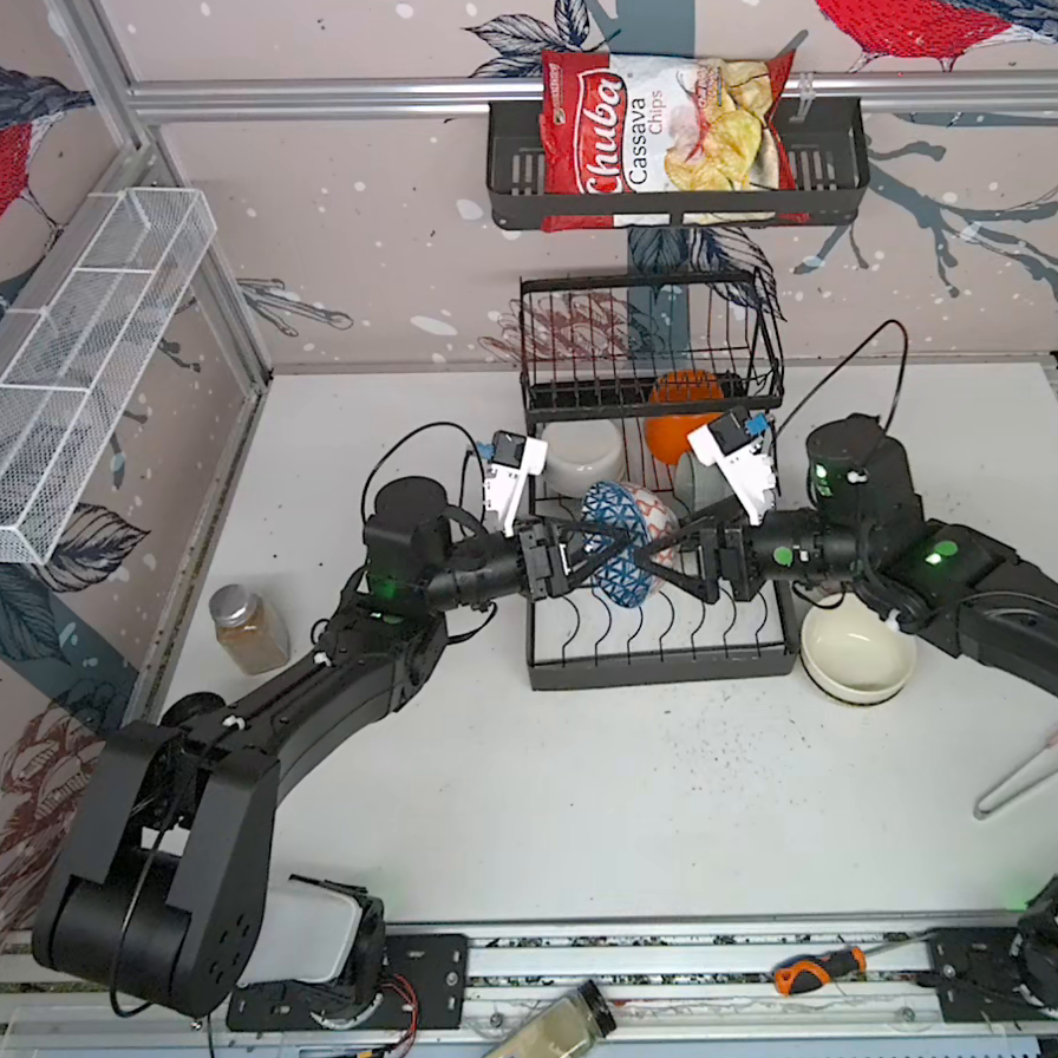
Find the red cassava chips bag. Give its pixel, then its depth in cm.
(665, 141), 88.7 cm
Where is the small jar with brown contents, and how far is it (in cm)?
(235, 612), 86.0 cm
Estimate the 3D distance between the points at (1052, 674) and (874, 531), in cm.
14.1
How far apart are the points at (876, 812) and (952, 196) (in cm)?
73.3
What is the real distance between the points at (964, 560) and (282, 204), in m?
0.905
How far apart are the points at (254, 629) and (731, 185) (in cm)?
67.3
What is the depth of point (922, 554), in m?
0.608
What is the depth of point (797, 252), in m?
1.148
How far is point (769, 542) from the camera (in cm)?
67.5
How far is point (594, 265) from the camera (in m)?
1.148
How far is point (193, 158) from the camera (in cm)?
102.0
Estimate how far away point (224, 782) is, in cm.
44.9
